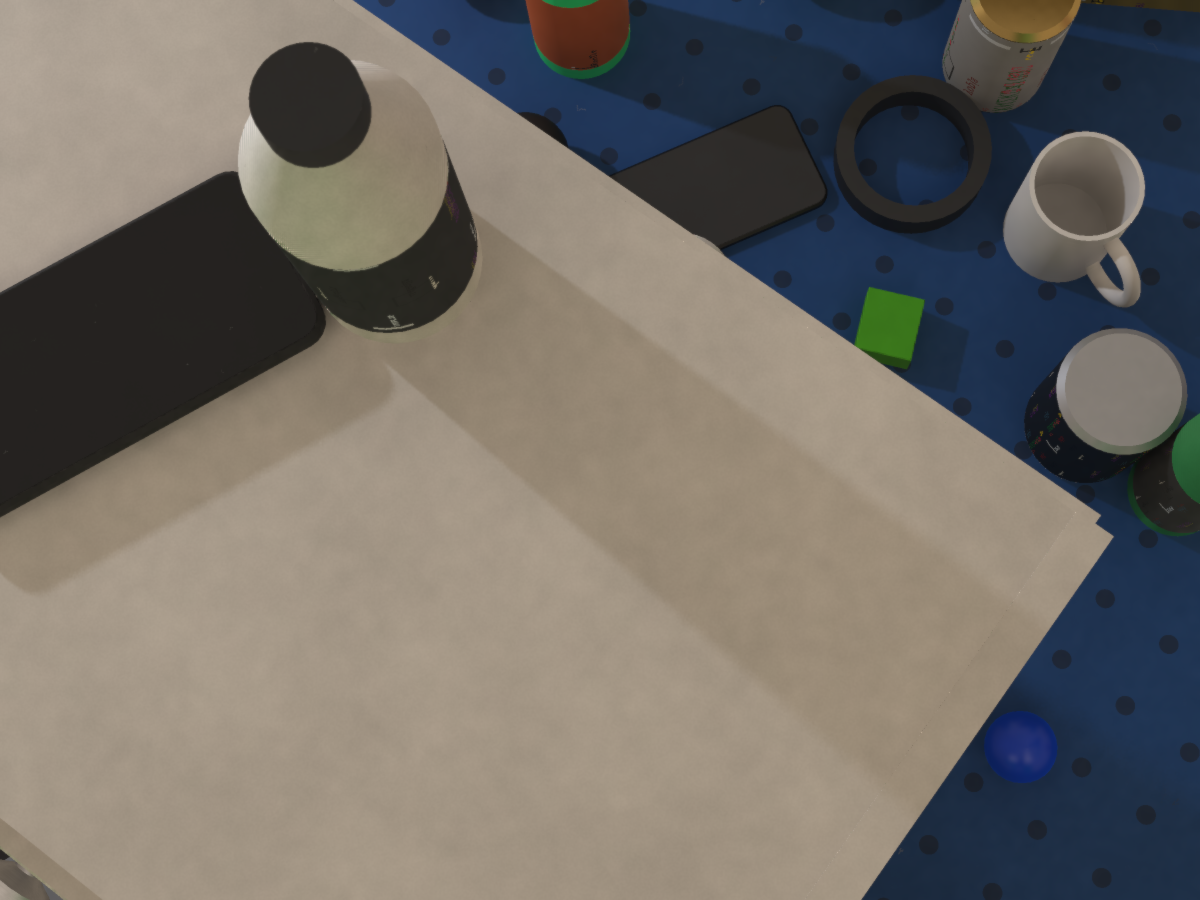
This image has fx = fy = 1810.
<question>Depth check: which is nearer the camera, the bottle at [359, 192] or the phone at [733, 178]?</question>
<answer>The bottle.</answer>
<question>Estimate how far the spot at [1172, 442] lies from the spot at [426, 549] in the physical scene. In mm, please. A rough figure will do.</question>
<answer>582 mm.</answer>
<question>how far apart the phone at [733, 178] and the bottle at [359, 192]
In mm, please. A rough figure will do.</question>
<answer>703 mm.</answer>
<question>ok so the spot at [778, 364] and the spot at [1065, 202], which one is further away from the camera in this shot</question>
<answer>The spot at [1065, 202].</answer>
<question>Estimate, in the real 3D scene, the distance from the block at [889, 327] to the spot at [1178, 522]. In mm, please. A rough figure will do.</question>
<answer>210 mm.</answer>
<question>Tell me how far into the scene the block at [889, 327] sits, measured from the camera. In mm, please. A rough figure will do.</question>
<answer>1134 mm.</answer>
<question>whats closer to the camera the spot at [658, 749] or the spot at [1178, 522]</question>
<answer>The spot at [658, 749].</answer>
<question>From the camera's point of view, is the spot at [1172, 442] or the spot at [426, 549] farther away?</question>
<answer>The spot at [1172, 442].</answer>
